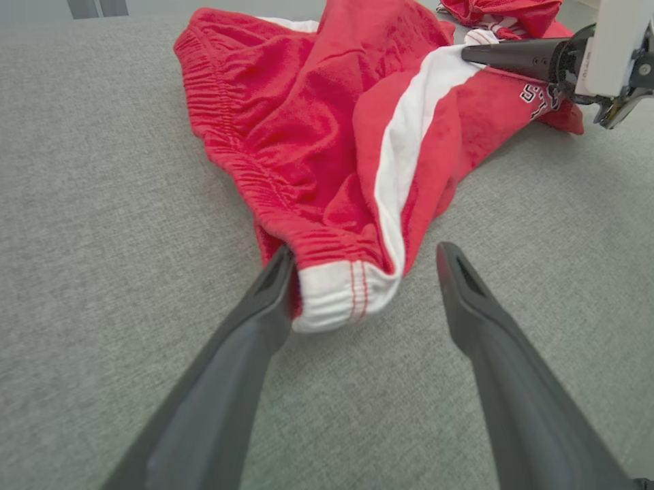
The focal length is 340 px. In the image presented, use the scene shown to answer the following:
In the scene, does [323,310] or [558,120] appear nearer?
[323,310]

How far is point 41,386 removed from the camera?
0.10 m

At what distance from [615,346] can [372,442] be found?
13.2cm

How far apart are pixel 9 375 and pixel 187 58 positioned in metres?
0.15

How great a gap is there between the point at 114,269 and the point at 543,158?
25.4 centimetres

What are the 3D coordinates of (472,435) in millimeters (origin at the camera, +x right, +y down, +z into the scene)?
(52, 68, 114)

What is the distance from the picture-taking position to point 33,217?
135 mm

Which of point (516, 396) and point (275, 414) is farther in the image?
point (275, 414)

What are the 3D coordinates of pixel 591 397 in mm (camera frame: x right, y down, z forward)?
(114, 66, 131)

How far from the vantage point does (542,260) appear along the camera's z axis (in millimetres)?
162

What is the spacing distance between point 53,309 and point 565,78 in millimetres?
285

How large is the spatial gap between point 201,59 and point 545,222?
8.01 inches

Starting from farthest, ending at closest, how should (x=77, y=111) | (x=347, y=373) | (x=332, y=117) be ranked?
1. (x=77, y=111)
2. (x=332, y=117)
3. (x=347, y=373)

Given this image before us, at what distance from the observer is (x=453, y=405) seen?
0.386 ft

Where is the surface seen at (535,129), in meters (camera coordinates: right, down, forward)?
(0.161, -0.089, 0.237)

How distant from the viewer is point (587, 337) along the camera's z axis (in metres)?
0.14

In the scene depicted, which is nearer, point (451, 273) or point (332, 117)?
point (451, 273)

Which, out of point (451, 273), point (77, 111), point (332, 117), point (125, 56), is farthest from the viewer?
point (125, 56)

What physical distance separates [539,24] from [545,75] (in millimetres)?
226

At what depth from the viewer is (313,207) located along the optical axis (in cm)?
14.0

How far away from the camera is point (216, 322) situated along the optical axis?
0.12 meters

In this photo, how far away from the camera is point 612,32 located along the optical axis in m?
0.15

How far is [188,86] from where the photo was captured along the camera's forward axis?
15.8cm
